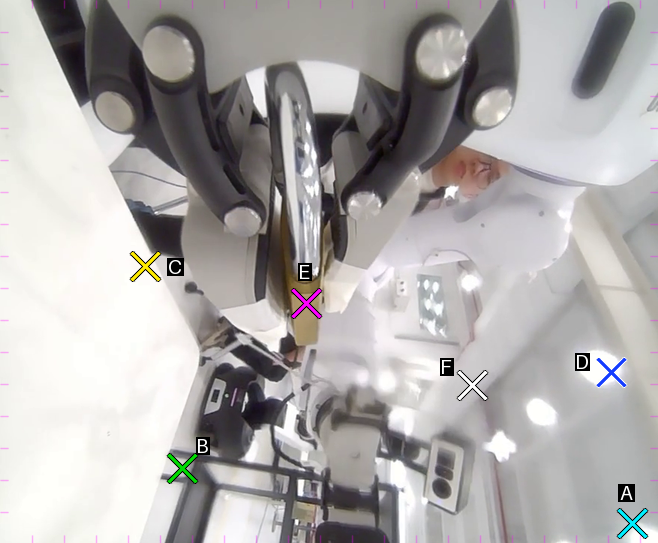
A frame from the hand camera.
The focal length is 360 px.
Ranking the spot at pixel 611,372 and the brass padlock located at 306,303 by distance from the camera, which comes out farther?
the spot at pixel 611,372

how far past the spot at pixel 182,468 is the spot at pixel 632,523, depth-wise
around 1855 mm

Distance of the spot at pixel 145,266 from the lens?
around 390 mm

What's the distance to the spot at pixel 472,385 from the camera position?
around 4990 mm

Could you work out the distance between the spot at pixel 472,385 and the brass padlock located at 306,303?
around 5485 mm

